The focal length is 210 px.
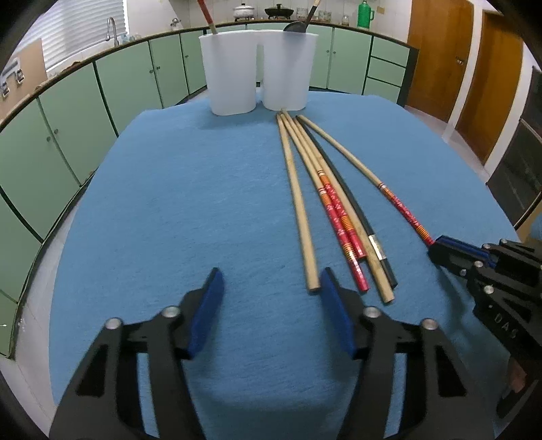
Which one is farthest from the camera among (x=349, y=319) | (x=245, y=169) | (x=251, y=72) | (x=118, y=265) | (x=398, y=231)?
(x=251, y=72)

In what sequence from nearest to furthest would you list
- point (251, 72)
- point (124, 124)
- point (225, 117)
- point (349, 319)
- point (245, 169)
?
point (349, 319)
point (245, 169)
point (251, 72)
point (225, 117)
point (124, 124)

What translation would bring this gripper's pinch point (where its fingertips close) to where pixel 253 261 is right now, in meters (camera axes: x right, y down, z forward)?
(-0.012, -0.009, 0.006)

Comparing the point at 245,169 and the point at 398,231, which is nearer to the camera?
the point at 398,231

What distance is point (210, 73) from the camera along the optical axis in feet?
0.68

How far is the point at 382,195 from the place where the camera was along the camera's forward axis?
175mm

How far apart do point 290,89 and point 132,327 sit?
0.30 m

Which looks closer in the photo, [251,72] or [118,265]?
[118,265]

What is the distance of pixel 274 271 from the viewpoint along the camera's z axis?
0.13 metres

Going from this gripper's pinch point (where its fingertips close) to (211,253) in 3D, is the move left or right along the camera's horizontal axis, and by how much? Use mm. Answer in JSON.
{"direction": "left", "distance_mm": 42}

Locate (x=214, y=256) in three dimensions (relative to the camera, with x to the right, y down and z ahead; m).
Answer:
(-0.039, 0.023, 0.138)

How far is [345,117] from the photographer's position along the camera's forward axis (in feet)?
0.90

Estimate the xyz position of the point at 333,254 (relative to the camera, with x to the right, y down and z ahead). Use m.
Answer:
(0.043, 0.022, 0.139)

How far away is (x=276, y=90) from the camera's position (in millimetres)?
243

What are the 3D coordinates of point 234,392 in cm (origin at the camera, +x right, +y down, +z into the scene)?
(-2.1, 9.4, 8.4)

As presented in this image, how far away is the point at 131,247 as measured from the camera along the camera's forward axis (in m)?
0.14

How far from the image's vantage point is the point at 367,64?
4.450 feet

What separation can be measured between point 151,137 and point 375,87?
2.10 meters

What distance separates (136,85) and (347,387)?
1724mm

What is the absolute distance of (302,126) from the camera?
0.24m

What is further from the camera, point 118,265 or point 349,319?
point 118,265

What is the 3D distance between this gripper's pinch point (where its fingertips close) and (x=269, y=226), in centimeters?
3.9

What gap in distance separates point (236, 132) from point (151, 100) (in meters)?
1.55

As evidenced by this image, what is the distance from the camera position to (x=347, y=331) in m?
0.07

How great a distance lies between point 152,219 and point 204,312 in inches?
4.37

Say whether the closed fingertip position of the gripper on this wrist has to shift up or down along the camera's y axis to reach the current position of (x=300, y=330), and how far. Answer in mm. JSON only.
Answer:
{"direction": "down", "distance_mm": 28}

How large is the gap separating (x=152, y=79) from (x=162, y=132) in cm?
149.5
